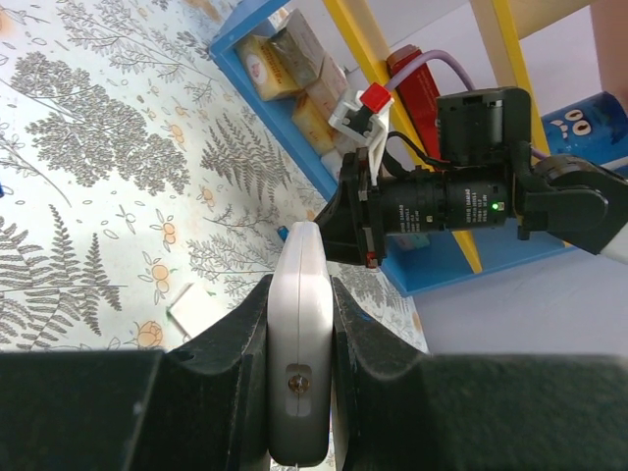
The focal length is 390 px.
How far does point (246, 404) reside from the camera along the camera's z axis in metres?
0.062

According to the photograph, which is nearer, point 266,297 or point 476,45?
point 266,297

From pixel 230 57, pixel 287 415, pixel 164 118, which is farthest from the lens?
pixel 230 57

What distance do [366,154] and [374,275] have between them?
294mm

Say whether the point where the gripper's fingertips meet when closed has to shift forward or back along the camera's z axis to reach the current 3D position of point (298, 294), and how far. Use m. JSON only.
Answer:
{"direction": "back", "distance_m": 0.055}

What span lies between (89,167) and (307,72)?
1.045 ft

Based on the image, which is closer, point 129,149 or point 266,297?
point 266,297

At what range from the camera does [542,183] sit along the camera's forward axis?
0.293 m

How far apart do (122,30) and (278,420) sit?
13.23 inches

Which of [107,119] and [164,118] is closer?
[107,119]

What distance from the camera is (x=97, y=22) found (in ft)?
0.953

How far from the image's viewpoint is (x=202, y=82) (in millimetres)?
383

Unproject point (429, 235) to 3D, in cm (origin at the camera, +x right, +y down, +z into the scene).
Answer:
(23.3, -0.6, 72.8)

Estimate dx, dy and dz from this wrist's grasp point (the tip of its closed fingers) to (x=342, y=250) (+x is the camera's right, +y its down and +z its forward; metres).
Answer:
(0.039, -0.006, 0.243)

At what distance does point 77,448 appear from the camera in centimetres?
2.9

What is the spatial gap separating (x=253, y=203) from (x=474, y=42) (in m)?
0.689

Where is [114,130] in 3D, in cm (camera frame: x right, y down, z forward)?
(-13.6, -7.6, 27.0)

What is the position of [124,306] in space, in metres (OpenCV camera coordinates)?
(-0.110, 0.041, 0.232)

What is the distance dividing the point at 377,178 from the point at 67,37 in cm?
25.1

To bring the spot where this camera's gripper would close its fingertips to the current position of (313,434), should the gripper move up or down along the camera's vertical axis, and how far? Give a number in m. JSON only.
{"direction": "down", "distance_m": 0.030}

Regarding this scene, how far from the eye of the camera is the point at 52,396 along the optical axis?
0.103 ft

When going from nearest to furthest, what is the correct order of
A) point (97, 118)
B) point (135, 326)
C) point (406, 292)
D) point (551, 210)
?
point (135, 326) < point (97, 118) < point (551, 210) < point (406, 292)

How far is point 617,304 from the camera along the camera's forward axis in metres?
0.621

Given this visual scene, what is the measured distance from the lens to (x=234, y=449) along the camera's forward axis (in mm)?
64

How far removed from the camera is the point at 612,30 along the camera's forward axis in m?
0.474

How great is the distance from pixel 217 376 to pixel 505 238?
0.691m

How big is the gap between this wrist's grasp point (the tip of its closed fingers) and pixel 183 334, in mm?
147
